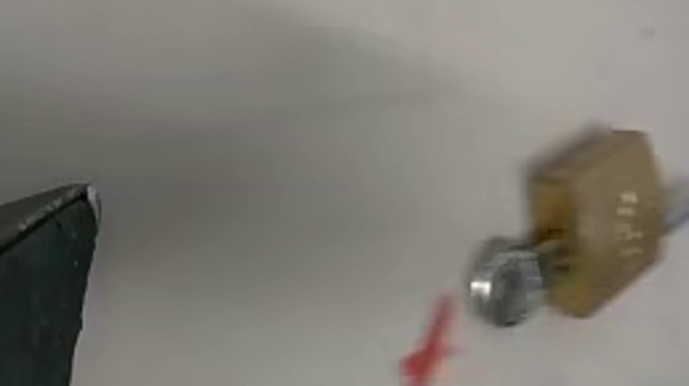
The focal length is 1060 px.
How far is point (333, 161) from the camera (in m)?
0.127
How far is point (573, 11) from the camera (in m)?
0.160
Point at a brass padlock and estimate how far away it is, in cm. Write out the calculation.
Position in the image: (602, 206)
Endpoints: (593, 133), (633, 279)
Apparent span = √((633 - 593)² + (279 - 133)²) = 151 px
True span ≈ 2.5 cm
Depth = focal length × true span / apparent span = 1060 × 2.5 / 151 = 17.5 cm
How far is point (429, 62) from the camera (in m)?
0.138
